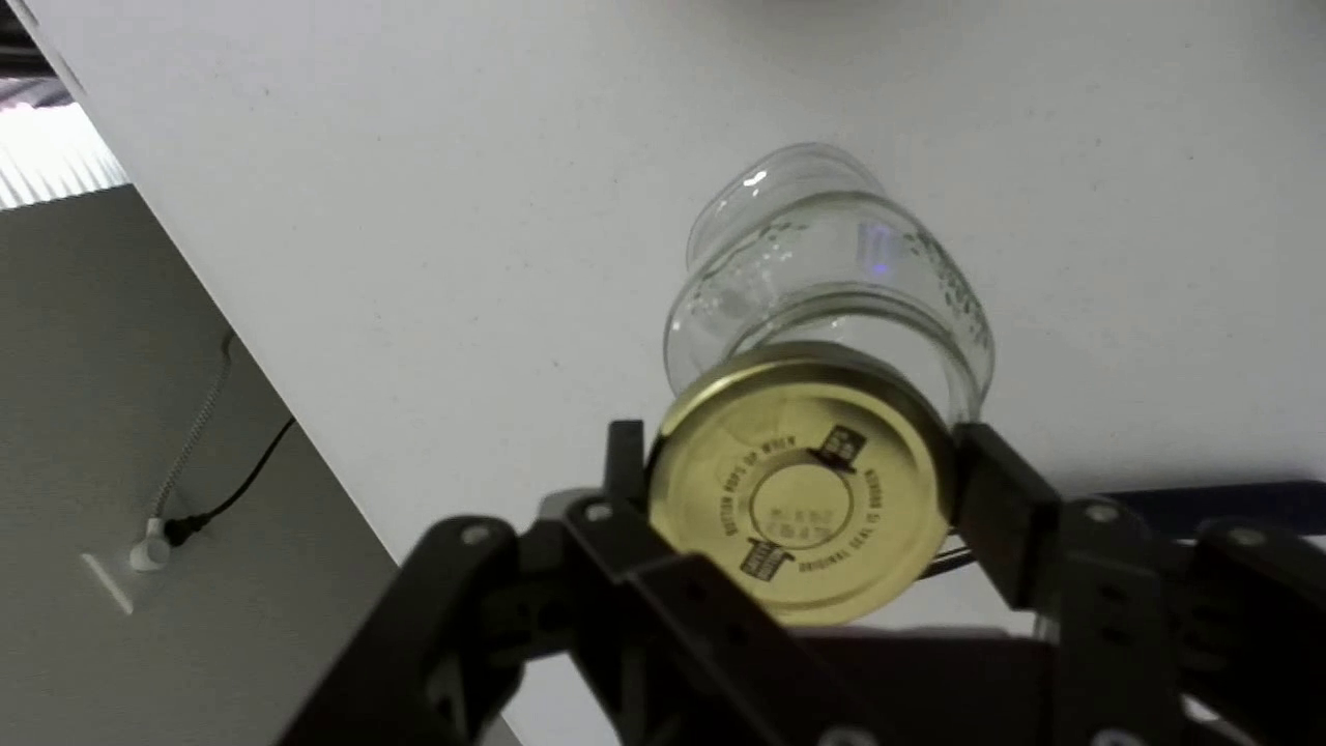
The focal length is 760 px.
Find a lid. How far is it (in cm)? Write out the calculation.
Position in the image: (803, 447)
Edge pixels: (686, 390), (931, 559)
Apparent size = √((931 − 686)² + (559 − 390)²) = 298 px
Physical size ≈ 6.5 cm
Distance from the camera = focal length × physical size ÷ apparent size = 760 × 6.5 ÷ 298 = 16.6 cm
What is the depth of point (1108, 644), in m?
0.085
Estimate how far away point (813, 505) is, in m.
0.163
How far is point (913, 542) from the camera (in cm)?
16.4
